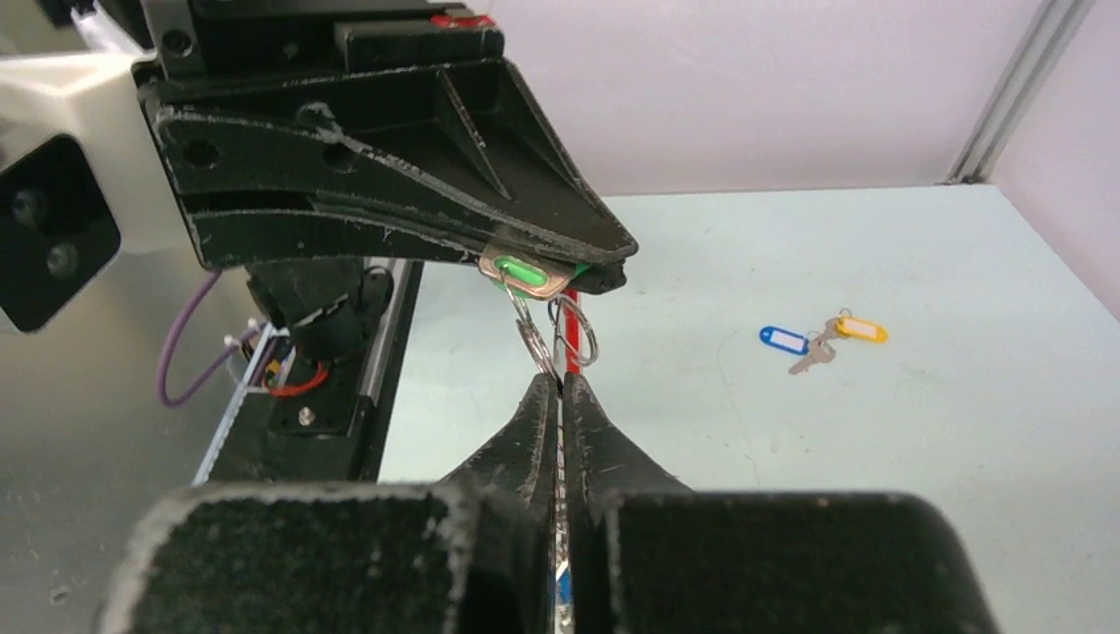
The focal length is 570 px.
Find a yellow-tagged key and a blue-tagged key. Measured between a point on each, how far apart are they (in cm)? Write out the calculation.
Yellow-tagged key: at (853, 326), depth ≈ 55.0 cm
Blue-tagged key: at (779, 337), depth ≈ 54.9 cm
Offset across the image ≈ 7.4 cm
Depth offset = 55.0 - 54.9 = 0.1 cm
Total distance = √(offset across the image² + depth offset²) = √(7.4² + 0.1²) = 7.4 cm
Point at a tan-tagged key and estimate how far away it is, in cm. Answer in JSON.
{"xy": [822, 353], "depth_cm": 53.4}
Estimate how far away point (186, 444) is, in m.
0.489
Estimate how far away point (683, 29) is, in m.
0.632
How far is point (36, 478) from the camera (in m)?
0.472
